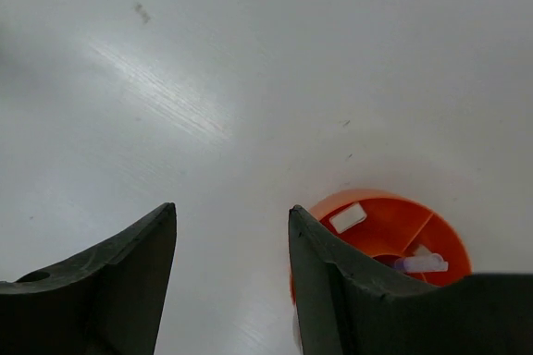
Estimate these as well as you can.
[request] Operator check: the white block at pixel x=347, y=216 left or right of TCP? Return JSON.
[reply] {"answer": "right"}
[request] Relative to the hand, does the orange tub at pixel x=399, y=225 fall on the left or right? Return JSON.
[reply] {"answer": "right"}
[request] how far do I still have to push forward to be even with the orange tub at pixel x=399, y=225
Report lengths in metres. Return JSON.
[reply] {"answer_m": 0.089}
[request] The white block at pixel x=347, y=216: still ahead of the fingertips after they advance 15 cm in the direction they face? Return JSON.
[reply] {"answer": false}
